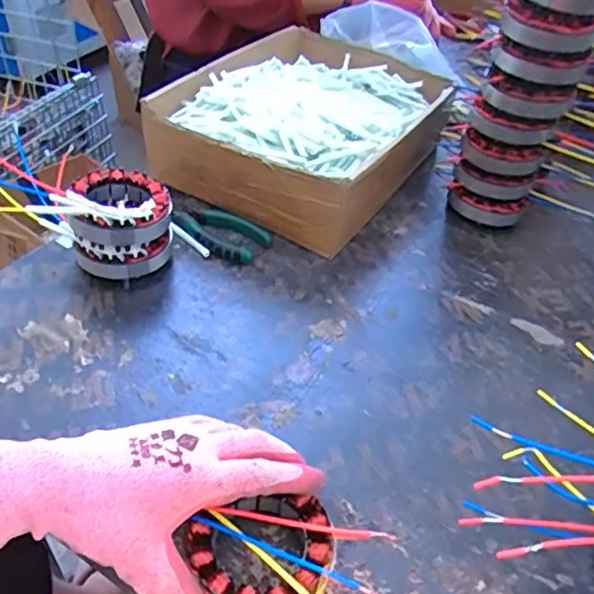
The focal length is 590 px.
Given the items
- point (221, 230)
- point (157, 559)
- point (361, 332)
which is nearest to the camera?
point (157, 559)

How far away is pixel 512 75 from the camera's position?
21.45 inches

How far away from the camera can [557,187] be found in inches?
27.65

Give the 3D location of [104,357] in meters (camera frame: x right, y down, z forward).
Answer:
(-0.151, 0.048, 0.459)

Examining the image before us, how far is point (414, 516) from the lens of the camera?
0.39 metres

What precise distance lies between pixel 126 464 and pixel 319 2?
2.599ft

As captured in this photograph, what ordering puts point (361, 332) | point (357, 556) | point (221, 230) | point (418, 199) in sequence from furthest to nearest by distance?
point (418, 199) > point (221, 230) > point (361, 332) > point (357, 556)

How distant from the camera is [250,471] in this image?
32.6 cm

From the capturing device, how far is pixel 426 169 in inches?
28.18

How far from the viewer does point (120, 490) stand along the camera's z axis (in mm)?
297

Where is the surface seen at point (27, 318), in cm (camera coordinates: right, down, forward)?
(-22.2, 1.8, 48.2)

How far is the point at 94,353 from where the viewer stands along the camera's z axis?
1.513 ft

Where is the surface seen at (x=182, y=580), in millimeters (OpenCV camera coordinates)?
(-60, 149, 307)

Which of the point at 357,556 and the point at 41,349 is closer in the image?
the point at 357,556

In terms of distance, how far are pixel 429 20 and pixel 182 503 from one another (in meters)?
0.89

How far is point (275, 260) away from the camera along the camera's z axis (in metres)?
0.56

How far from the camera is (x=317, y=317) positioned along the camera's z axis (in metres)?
0.52

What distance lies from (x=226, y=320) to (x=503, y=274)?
288 mm

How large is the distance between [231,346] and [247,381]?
0.04 m

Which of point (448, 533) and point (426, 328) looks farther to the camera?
point (426, 328)

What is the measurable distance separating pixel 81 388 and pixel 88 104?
101.8 cm

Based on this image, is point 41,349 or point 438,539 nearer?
point 438,539

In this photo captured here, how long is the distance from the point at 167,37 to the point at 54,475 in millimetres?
934
